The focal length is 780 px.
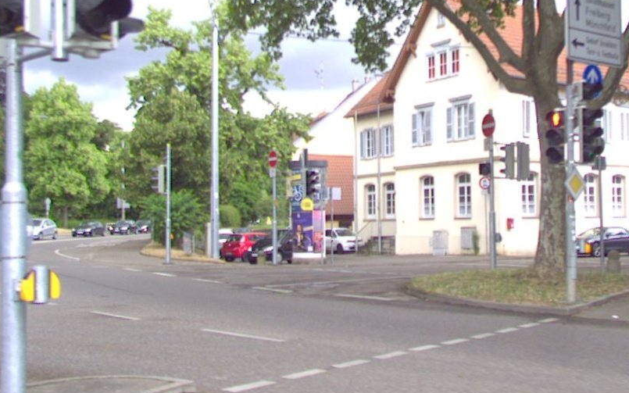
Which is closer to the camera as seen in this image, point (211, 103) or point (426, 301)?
point (426, 301)

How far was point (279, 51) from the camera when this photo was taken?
75.2 feet

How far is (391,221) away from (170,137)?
16.9 metres

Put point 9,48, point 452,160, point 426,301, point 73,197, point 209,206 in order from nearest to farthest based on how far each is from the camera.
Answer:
point 9,48
point 426,301
point 209,206
point 452,160
point 73,197

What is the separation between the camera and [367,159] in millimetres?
48743

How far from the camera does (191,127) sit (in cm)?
3529

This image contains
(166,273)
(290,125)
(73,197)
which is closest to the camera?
(166,273)

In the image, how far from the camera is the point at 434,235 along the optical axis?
1540 inches

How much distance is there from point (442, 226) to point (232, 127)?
11.8 m

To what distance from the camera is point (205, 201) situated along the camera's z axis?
3497cm

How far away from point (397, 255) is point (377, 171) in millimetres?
7577

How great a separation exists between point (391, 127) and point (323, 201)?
16.9m

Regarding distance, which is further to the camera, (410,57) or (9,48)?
(410,57)

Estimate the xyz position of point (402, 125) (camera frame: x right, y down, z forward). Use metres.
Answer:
(4.72, -3.71, 41.38)

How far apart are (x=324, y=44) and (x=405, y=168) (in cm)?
1898

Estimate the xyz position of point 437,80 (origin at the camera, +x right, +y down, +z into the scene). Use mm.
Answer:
(6235, -5643, 38947)

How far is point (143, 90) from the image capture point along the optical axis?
39380 mm

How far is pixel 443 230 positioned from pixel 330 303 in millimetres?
23102

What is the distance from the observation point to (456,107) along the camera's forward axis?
123 feet

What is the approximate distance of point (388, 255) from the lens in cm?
4248

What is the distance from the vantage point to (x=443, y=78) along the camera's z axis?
1528 inches

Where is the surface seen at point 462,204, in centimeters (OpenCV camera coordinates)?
(735, 36, 3813)

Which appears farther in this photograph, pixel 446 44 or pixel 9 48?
pixel 446 44
